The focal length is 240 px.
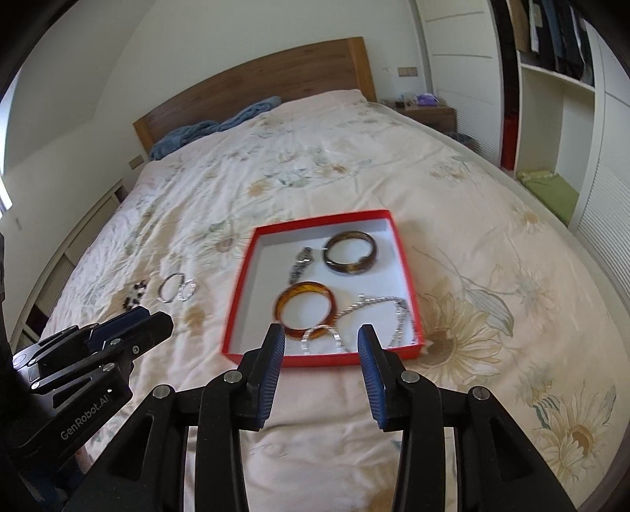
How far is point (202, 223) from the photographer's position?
51.9cm

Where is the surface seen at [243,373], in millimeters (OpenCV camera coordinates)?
(-28, 38, 78)

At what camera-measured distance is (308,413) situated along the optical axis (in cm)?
20.4

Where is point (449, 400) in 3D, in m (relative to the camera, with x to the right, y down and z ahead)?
(0.044, 0.045, 0.065)

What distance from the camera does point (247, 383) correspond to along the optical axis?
7.4 centimetres

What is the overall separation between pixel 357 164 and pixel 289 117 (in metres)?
0.863

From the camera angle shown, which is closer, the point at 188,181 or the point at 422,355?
the point at 422,355

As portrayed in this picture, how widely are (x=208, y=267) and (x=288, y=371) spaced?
0.246 meters

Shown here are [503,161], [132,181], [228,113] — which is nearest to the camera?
[503,161]

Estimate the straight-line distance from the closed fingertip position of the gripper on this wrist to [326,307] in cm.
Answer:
15.9

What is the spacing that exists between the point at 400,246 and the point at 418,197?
14.1cm

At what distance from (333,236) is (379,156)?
313 millimetres

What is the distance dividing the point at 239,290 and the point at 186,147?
1.401 metres

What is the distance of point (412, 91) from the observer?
1.471 m

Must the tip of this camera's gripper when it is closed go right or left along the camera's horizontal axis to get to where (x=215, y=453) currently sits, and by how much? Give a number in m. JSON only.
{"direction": "left", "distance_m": 0.027}

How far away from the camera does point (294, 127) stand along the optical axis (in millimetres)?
1001

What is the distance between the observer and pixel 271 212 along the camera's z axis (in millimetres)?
457

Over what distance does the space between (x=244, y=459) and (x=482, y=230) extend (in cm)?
40.8

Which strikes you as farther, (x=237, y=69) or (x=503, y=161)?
(x=237, y=69)

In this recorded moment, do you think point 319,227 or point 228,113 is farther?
point 228,113

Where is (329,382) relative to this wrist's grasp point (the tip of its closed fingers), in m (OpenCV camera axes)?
(0.007, 0.078, 0.095)

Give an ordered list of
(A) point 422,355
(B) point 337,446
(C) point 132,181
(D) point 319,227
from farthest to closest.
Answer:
(C) point 132,181
(D) point 319,227
(A) point 422,355
(B) point 337,446

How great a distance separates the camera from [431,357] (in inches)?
8.38

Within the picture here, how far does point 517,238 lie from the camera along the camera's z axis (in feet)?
0.849

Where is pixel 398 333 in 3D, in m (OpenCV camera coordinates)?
(0.084, 0.070, 0.247)

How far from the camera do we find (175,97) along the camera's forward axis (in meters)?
1.234

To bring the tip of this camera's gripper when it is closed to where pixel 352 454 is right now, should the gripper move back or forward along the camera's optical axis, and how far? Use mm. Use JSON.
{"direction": "forward", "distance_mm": 37}
